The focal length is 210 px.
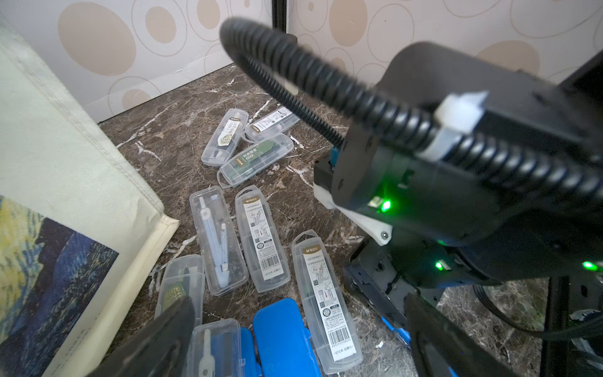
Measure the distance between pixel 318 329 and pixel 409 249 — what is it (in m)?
0.13

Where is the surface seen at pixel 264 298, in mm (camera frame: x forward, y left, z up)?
(246, 41, -121)

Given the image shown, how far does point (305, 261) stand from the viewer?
25.0 cm

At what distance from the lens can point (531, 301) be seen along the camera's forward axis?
0.861 ft

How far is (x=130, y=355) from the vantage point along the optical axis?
6.3cm

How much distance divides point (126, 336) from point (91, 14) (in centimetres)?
46.4

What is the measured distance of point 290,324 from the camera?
0.716ft

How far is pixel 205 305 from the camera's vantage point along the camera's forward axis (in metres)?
0.24

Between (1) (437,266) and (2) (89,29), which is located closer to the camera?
(1) (437,266)

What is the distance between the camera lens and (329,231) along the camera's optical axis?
299mm

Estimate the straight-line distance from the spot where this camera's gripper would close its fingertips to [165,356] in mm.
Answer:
53

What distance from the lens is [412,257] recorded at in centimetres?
14.8

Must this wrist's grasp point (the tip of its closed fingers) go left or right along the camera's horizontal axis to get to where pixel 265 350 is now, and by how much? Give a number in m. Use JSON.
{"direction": "left", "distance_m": 0.033}

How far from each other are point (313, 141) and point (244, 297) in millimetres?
269

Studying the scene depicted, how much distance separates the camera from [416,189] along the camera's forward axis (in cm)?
7.5

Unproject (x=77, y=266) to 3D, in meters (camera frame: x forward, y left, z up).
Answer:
(0.163, 0.172, -0.057)

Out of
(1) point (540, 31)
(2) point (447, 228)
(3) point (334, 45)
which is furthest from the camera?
(3) point (334, 45)

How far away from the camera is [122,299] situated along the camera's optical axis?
0.729 feet

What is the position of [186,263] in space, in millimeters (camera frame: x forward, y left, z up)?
(248, 132, -83)

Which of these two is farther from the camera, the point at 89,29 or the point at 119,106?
the point at 119,106

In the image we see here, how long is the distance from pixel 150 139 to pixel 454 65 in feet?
1.46

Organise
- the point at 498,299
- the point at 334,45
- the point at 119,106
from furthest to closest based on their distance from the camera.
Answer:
the point at 334,45 → the point at 119,106 → the point at 498,299

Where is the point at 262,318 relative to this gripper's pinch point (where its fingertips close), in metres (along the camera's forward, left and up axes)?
(0.125, 0.039, -0.077)

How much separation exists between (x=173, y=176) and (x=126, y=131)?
5.90 inches

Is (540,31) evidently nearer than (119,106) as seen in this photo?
Yes

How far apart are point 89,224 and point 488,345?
16.13 inches

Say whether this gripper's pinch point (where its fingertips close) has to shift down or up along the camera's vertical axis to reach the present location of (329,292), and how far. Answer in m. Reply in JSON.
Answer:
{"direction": "down", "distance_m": 0.060}
